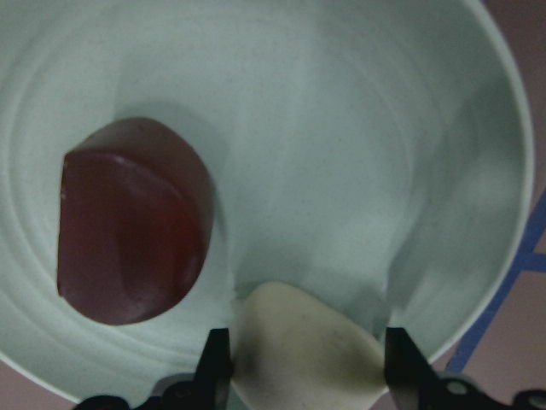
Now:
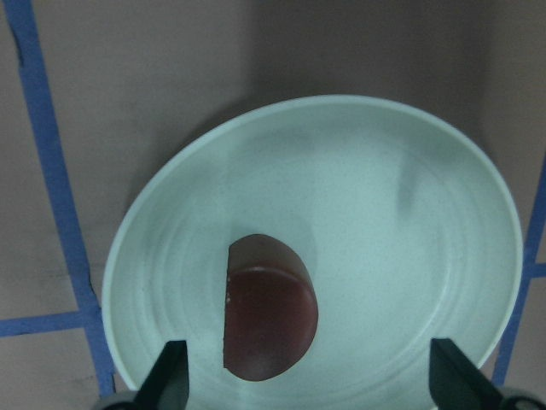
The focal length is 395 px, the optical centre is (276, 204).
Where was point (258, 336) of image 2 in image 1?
[105, 262]
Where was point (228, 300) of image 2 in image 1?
[63, 195]
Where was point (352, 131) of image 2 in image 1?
out of view
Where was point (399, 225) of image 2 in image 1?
[361, 157]
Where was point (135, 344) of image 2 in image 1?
out of view
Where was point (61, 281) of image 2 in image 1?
out of view
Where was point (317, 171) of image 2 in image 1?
[254, 42]
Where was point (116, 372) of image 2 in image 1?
out of view
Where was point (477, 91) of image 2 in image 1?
out of view
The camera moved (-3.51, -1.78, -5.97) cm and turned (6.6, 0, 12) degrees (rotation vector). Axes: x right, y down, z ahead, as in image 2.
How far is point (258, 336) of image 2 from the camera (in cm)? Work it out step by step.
Match in image 1: (105, 262)
Lens distortion: small
Corrected for the turn = (105, 262) rotated by (-6.6, 0, -12) degrees = (121, 345)
Shift in x = 121 − 258 = -137 px
Pixels from centre = 121 − 276 = -155 px
Depth = (focal length × move right − pixels from centre × move ahead) / shift = (395 × (-3.51) − (-155) × (-5.97)) / (-137) = (-1386.45 − 925.35) / (-137) = -2311.8 / (-137) = 16.9 cm
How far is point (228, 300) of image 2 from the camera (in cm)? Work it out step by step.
Match in image 1: (63, 195)
Lens distortion: small
Corrected for the turn = (63, 195) rotated by (-6.6, 0, -12) degrees = (68, 285)
Shift in x = 68 − 228 = -160 px
Pixels from centre = 68 − 276 = -208 px
Depth = (focal length × move right − pixels from centre × move ahead) / shift = (395 × (-3.51) − (-208) × (-5.97)) / (-160) = (-1386.45 − 1241.76) / (-160) = -2628.21 / (-160) = 16.4 cm
